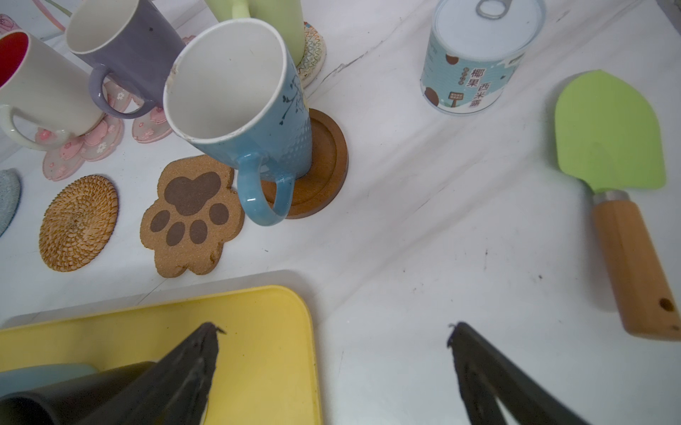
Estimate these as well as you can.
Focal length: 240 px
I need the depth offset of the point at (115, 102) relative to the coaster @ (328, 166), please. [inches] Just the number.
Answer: 3.9
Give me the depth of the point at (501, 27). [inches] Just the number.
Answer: 6.7
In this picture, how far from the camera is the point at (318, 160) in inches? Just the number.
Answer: 9.0
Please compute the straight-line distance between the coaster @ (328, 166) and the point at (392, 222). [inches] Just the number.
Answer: 3.0
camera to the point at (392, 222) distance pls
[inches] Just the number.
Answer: 8.2
